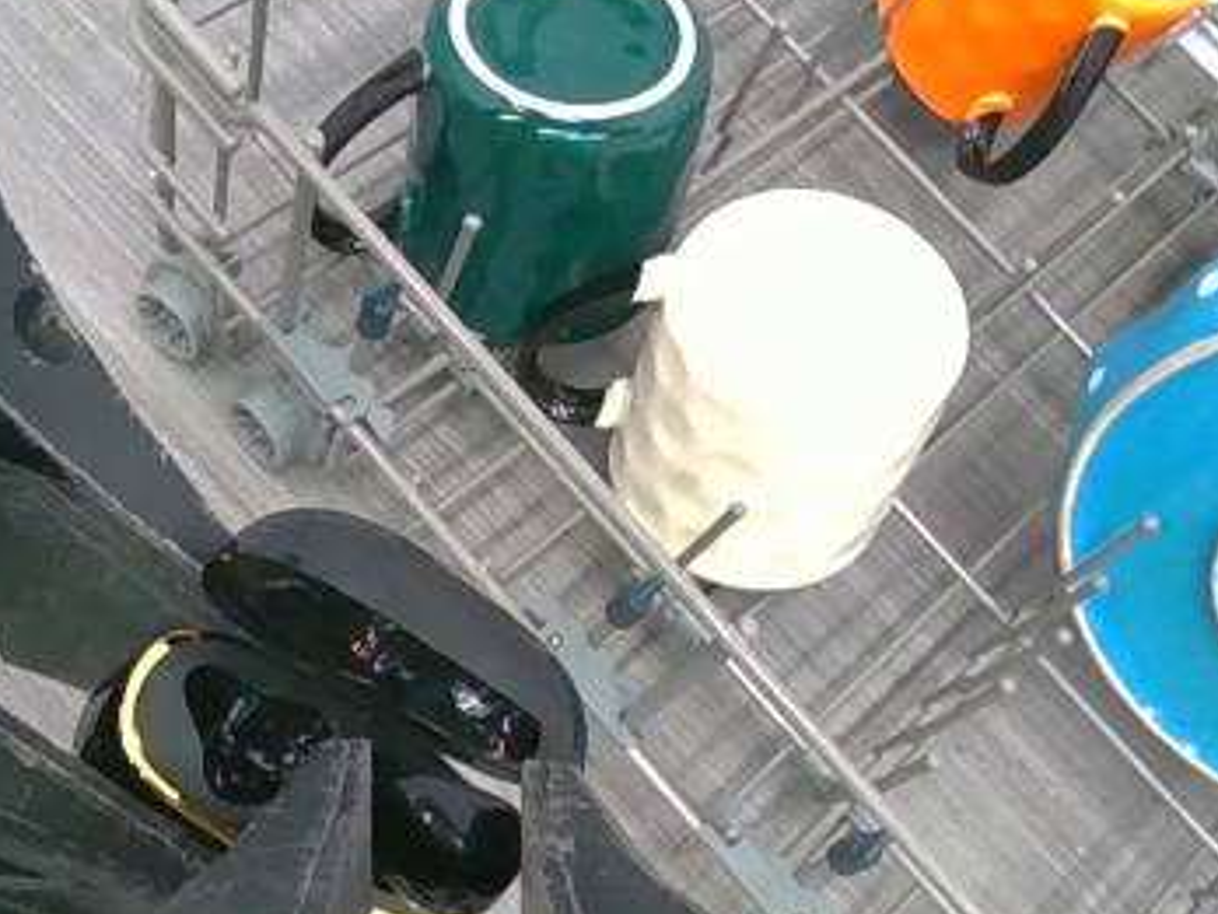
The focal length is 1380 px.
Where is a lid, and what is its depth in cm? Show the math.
Location: (334, 590)
Endpoints: (242, 536), (587, 743)
Apparent span = sqrt((587 - 242)^2 + (743 - 536)^2) = 402 px
True span: about 4.9 cm
Distance = focal length * true span / apparent span = 1380 * 4.9 / 402 = 16.8 cm
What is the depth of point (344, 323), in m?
0.465
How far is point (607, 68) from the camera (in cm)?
37.0
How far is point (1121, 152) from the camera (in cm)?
55.3
